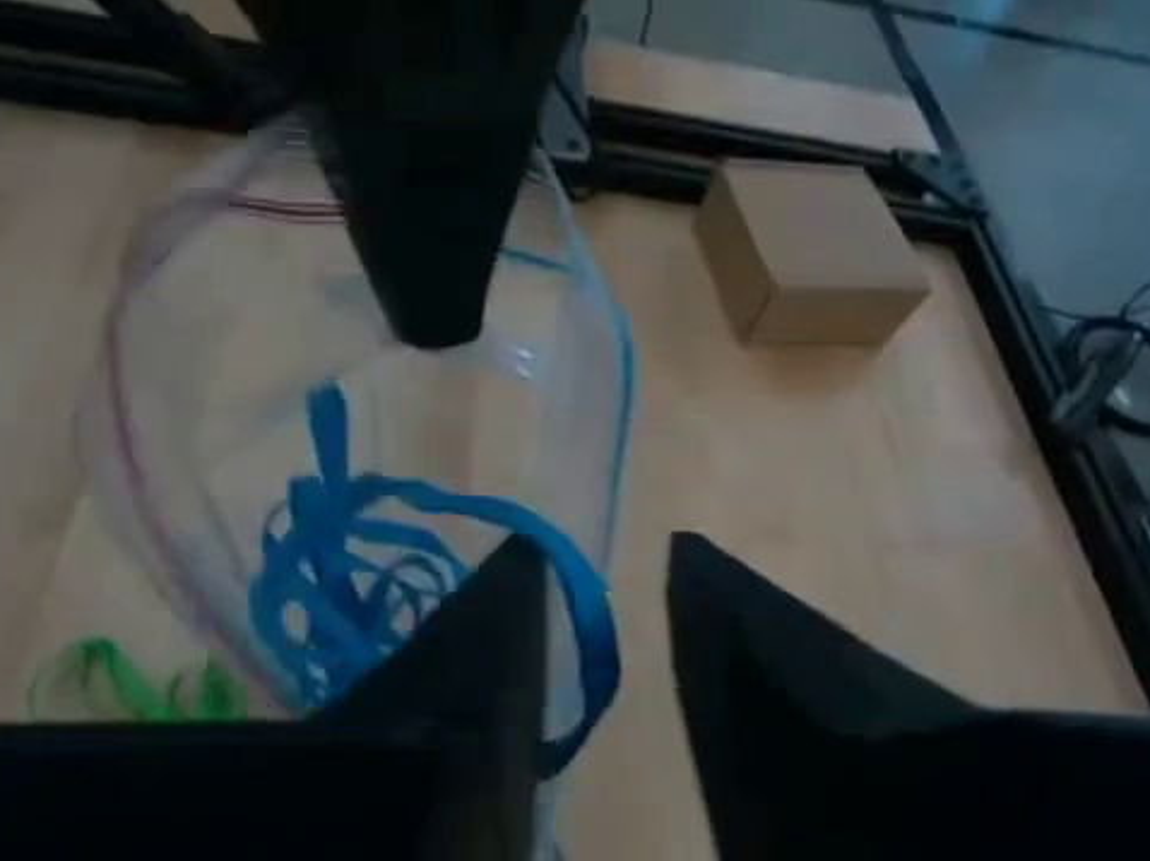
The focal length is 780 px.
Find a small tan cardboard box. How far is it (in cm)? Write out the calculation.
Pixel: (802, 244)
Edge pixels: (703, 252), (913, 252)
Size in the image = 913 - 703 = 210 px
Actual size ≈ 12.3 cm
Distance from the camera = focal length × actual size / size in the image = 780 × 12.3 / 210 = 45.7 cm
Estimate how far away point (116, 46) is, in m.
0.49
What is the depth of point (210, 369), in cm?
38.6
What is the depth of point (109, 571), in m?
0.33
